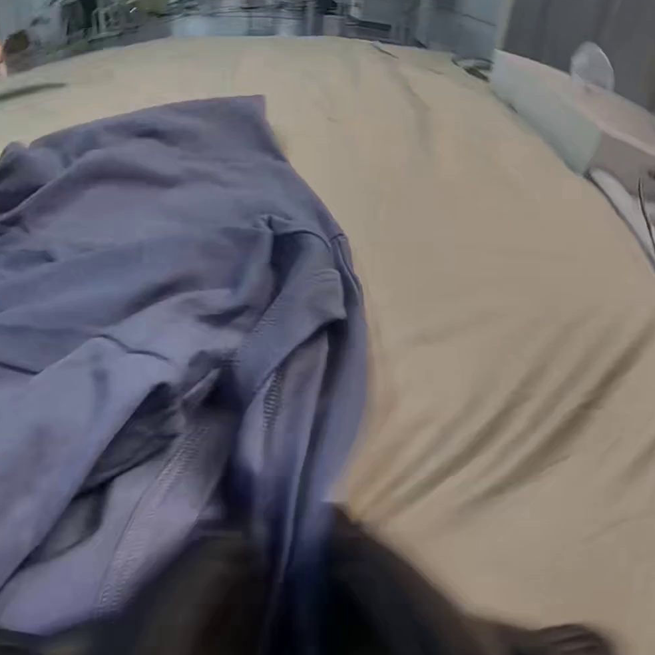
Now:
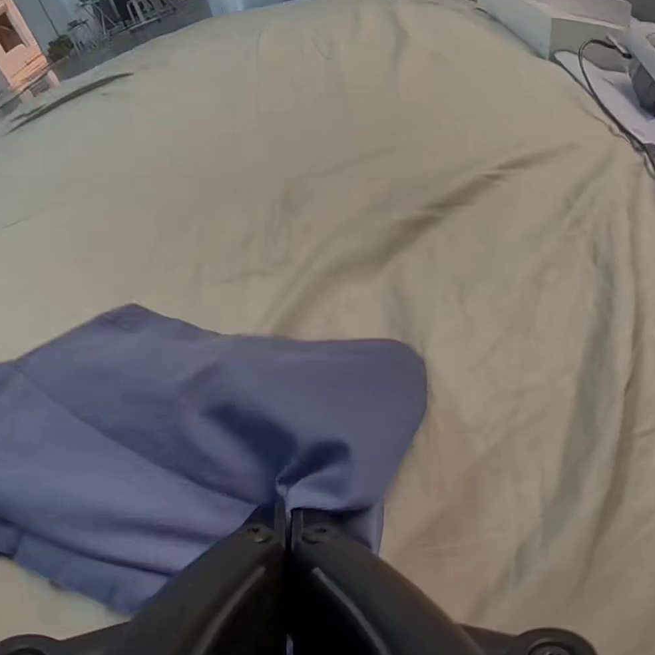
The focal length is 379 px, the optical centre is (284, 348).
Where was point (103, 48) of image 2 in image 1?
[57, 51]
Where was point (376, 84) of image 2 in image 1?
[408, 179]
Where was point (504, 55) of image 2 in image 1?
[543, 163]
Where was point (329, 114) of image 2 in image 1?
[348, 224]
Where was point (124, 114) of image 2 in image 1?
[31, 141]
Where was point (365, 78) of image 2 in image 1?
[389, 164]
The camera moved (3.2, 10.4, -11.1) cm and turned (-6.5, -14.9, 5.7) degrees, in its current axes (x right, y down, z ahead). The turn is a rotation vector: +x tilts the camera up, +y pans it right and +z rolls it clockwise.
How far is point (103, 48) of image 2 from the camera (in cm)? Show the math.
Match in image 1: (57, 51)
Lens distortion: too large to triangulate
Depth by eye ≈ 356.6 cm
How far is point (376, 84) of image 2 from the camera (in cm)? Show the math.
Match in image 1: (408, 179)
Lens distortion: too large to triangulate
Depth by eye ≈ 28.5 cm
